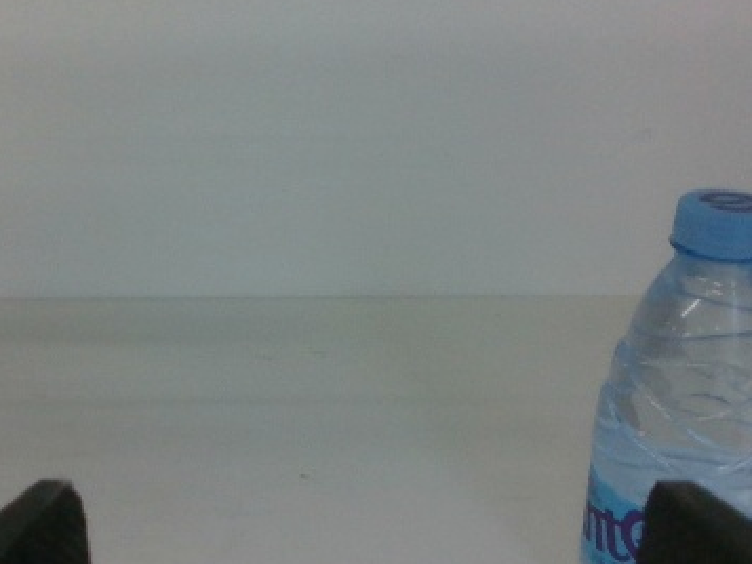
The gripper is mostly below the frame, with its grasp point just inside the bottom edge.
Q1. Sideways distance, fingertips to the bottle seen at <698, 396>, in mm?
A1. right by 119 mm

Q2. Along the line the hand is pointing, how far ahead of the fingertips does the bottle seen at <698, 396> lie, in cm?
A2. around 18.3 cm

